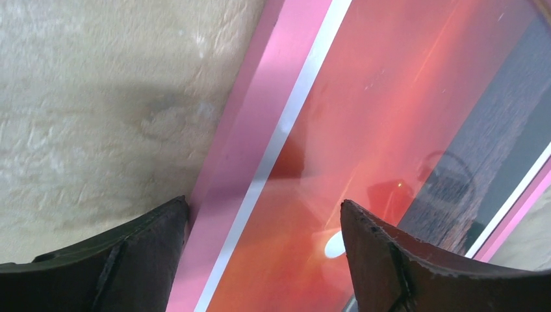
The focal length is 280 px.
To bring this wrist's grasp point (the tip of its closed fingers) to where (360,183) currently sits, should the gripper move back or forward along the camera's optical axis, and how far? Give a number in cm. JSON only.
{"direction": "forward", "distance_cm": 3.6}

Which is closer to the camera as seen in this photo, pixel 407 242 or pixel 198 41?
pixel 407 242

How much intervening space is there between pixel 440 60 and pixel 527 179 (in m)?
0.211

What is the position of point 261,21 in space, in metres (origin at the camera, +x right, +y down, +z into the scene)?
(-0.008, -0.061, 0.123)

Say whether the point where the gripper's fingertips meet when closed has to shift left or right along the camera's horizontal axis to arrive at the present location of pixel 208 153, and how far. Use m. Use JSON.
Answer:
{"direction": "left", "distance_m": 0.028}

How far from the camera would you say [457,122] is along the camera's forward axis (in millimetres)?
204

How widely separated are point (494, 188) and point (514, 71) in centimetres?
11.6

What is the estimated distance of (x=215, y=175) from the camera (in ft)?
0.447

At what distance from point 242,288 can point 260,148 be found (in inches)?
4.01

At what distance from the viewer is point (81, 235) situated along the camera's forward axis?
136 millimetres

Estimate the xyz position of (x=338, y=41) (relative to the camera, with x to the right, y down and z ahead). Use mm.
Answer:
(29, -57, 135)

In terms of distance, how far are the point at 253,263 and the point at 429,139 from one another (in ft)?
0.487

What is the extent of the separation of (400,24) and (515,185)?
0.803 feet

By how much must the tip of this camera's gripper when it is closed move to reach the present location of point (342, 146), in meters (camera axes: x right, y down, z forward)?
(0.045, -0.031, 0.016)

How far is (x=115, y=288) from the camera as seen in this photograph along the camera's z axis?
0.079 metres

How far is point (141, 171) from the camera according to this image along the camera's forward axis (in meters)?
0.133

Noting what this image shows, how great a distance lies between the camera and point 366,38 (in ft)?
0.461

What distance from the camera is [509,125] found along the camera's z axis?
23.7 centimetres

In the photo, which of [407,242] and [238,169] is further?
[238,169]

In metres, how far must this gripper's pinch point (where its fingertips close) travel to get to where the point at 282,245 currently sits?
0.046

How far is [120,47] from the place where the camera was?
0.357ft

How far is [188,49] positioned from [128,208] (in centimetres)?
8.3

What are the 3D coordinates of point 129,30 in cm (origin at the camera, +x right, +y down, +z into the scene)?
(-5.9, -5.0, 10.8)

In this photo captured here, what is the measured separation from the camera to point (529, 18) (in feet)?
0.626

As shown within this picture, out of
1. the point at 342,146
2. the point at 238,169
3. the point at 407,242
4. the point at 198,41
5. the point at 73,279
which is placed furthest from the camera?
the point at 342,146

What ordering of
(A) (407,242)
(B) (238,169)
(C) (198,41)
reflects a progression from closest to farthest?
1. (A) (407,242)
2. (C) (198,41)
3. (B) (238,169)

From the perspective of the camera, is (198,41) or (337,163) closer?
(198,41)
